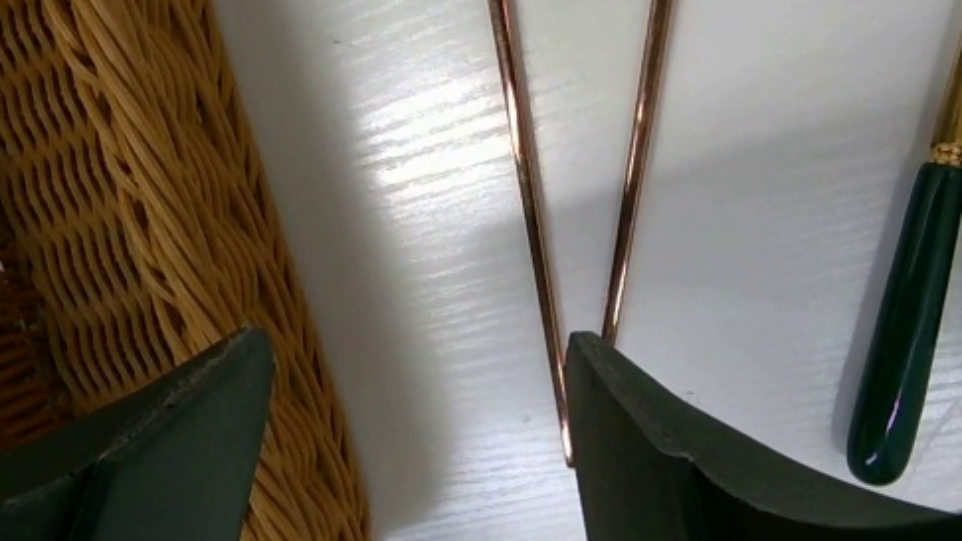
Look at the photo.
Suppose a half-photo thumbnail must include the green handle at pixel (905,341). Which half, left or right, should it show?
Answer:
right
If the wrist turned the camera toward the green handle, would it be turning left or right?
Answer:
right
